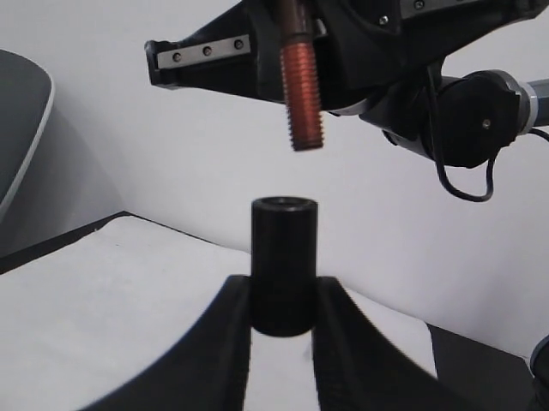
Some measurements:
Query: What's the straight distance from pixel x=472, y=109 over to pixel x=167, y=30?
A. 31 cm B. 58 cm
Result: B
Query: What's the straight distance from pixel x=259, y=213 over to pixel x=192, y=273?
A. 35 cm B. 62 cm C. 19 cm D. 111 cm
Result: B
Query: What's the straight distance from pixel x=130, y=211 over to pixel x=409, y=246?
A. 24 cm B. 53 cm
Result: B
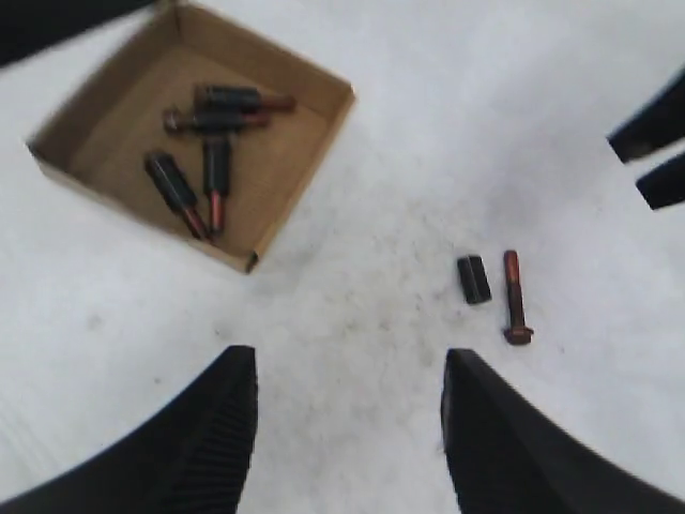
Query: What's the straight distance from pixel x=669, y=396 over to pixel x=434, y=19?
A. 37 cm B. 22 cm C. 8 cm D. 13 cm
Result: A
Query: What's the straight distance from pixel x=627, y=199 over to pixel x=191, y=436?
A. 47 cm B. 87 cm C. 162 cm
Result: A
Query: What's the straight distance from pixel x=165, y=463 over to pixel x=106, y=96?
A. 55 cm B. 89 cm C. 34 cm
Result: C
